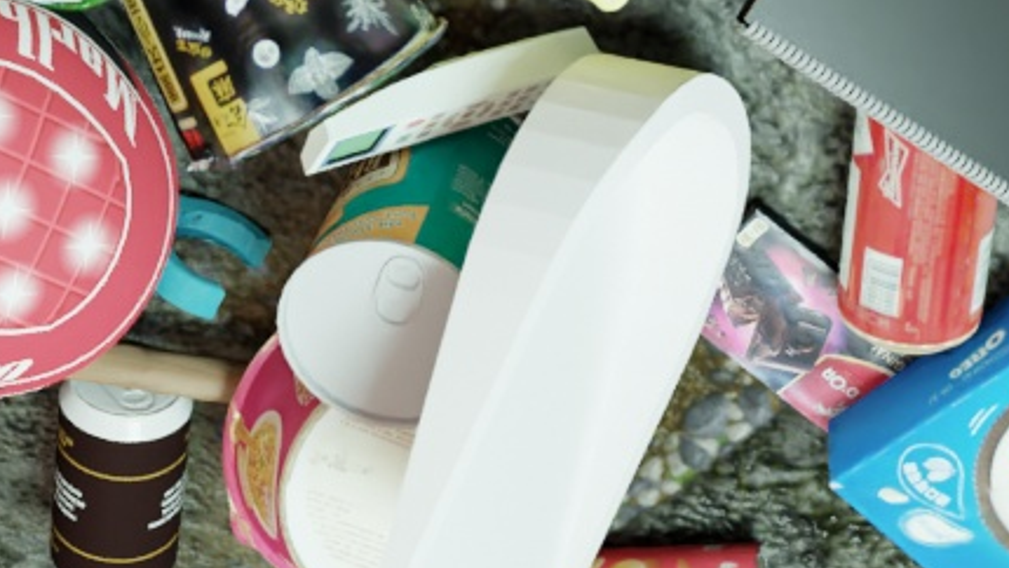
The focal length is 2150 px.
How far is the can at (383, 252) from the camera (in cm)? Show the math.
Edge pixels: (496, 120), (391, 422)
Actual span parallel to the image plane ≈ 15.0 cm
Span in the image = √((496 - 391)² + (422 - 120)²) = 320 px
Distance from the camera = focal length · actual span / span in the image = 2150 · 15.0 / 320 = 100.8 cm
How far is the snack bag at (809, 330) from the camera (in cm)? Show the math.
Edge pixels: (736, 233), (890, 374)
Actual span parallel to the image plane ≈ 10.3 cm
Span in the image = √((890 - 736)² + (374 - 233)²) = 209 px
Distance from the camera = focal length · actual span / span in the image = 2150 · 10.3 / 209 = 106.0 cm
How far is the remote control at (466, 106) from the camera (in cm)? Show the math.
Edge pixels: (305, 136), (599, 50)
Actual span parallel to the image plane ≈ 13.9 cm
Span in the image = √((599 - 305)² + (136 - 50)²) = 306 px
Distance from the camera = focal length · actual span / span in the image = 2150 · 13.9 / 306 = 97.7 cm
